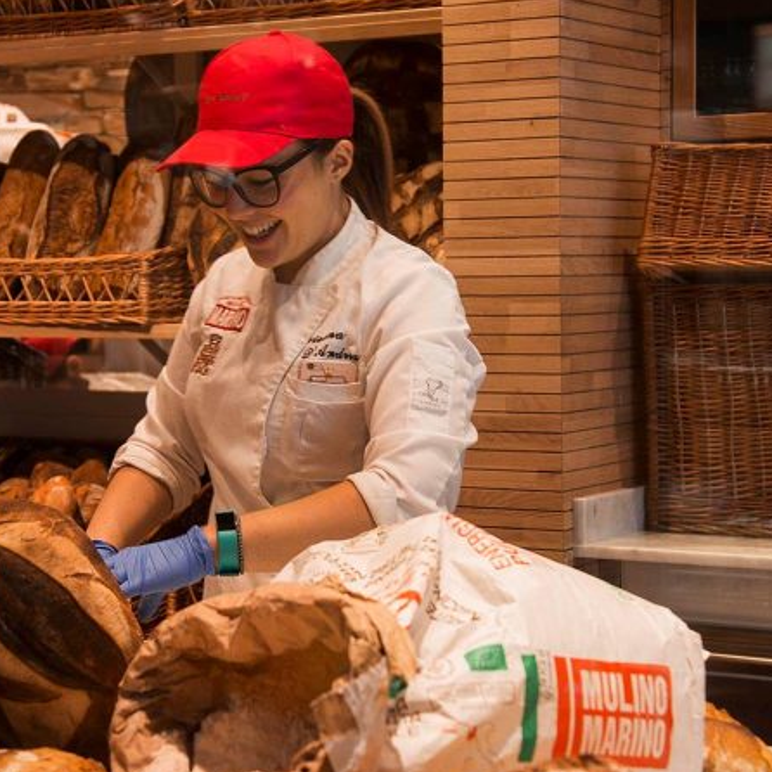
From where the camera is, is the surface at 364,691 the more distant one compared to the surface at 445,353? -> no
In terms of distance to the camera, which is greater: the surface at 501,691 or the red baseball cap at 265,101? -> the red baseball cap at 265,101
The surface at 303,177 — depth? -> 3.47 meters
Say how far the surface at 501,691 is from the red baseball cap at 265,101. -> 1.16 meters
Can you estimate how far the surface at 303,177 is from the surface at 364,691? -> 1.19 meters
